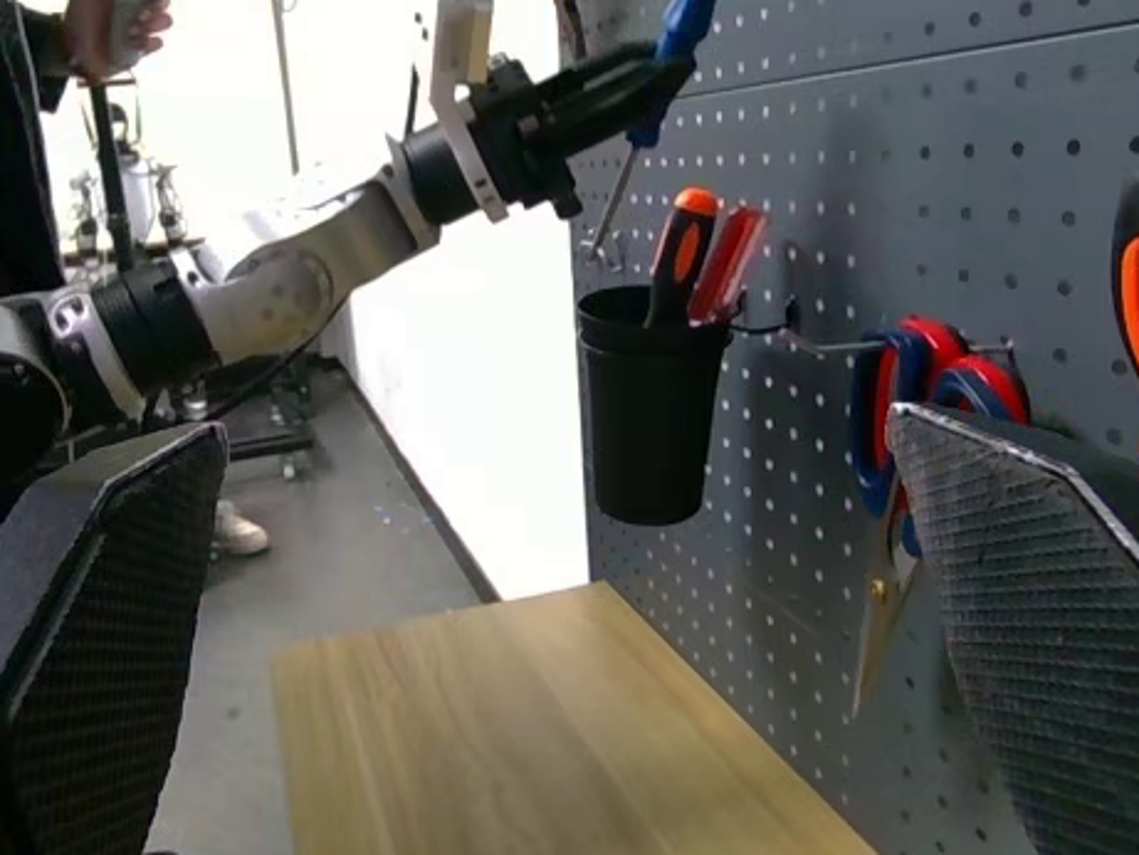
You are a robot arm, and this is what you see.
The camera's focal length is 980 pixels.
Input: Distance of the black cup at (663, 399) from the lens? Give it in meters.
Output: Its depth is about 0.505 m.
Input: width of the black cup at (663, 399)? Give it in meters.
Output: Approximately 0.065 m.
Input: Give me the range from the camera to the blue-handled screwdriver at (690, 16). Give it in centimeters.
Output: Somewhere near 42.9 cm.
